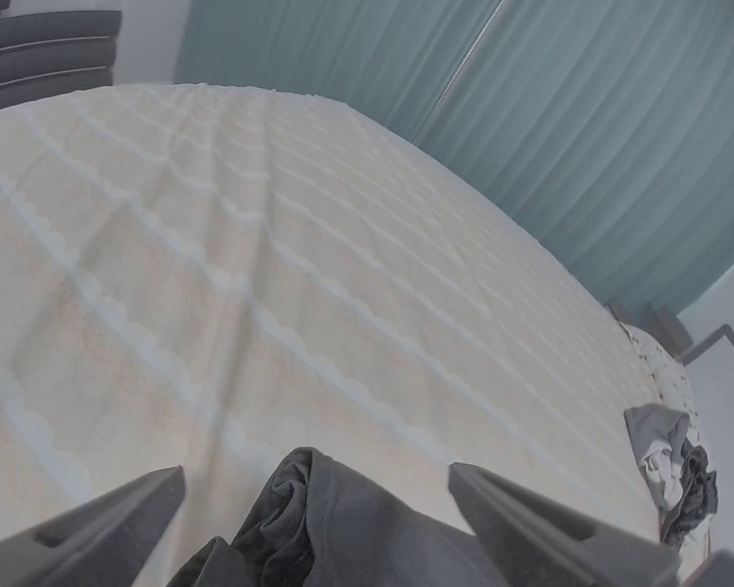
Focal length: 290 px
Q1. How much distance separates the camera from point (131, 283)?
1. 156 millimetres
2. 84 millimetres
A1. 1

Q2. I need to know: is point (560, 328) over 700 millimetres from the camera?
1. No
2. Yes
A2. 1

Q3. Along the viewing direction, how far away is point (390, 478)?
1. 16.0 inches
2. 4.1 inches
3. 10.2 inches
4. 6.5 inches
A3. 4

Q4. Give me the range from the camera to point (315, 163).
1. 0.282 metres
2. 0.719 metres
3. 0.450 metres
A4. 3

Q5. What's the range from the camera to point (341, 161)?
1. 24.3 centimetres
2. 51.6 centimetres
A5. 2

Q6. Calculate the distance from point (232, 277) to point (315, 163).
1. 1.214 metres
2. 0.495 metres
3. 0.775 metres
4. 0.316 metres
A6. 4

